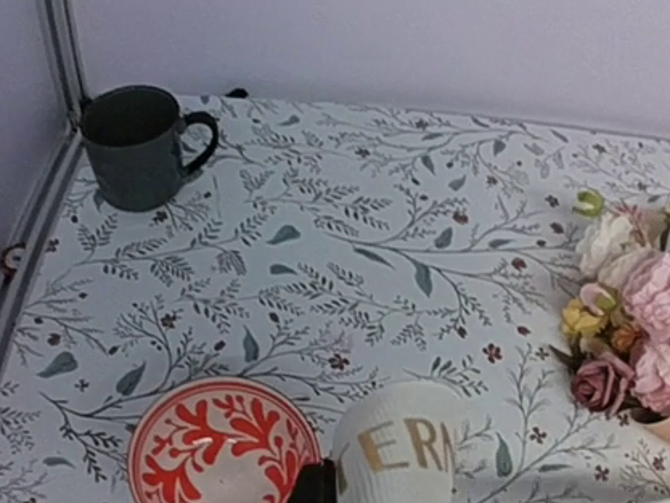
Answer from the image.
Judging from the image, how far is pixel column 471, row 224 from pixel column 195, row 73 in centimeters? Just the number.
36.1
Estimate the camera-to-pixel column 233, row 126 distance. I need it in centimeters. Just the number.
58.2
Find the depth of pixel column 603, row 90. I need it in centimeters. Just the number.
63.3
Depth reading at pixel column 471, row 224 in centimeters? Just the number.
52.4
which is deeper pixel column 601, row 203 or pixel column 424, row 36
pixel column 424, row 36
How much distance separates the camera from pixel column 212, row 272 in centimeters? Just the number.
45.8
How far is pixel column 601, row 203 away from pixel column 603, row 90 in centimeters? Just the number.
25.0
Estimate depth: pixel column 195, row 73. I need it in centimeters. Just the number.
60.9
